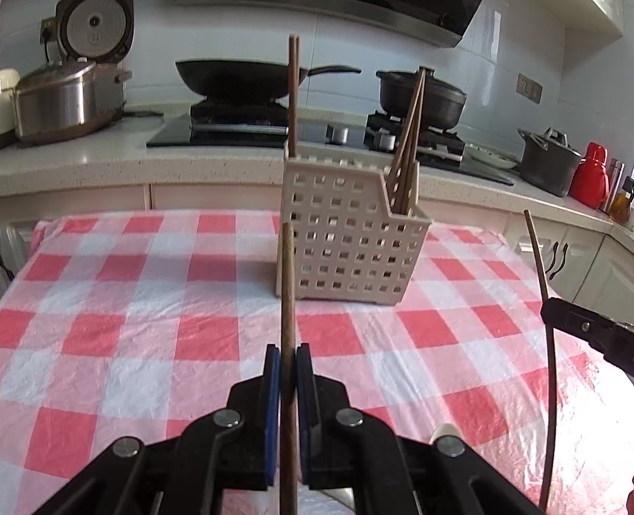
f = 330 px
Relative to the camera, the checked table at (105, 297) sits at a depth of 0.29 m.
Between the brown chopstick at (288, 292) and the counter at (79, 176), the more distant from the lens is the counter.
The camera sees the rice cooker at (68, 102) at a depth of 0.49 m.
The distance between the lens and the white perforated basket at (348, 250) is 0.31 m.
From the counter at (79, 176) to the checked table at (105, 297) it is 0.25 m.
